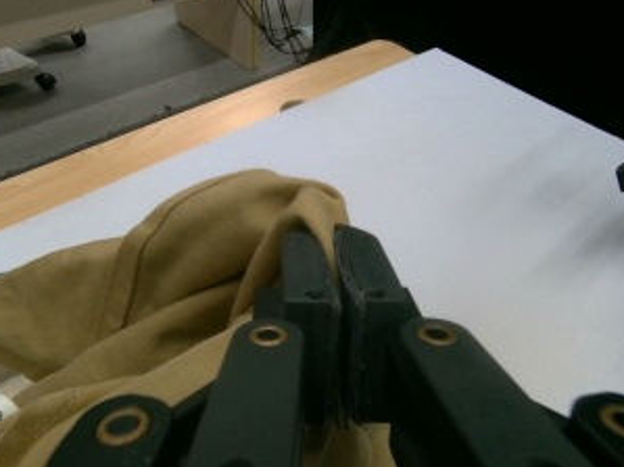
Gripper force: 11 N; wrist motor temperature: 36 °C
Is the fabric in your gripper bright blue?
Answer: No, it's tan.
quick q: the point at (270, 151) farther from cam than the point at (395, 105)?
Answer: no
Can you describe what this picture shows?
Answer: A black gripper is pinching a piece of fabric over a white surface with a wooden edge, with a grey floor and some cables in the background.
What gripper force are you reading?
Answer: 11 N.
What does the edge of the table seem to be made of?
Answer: Light-coloured wood.
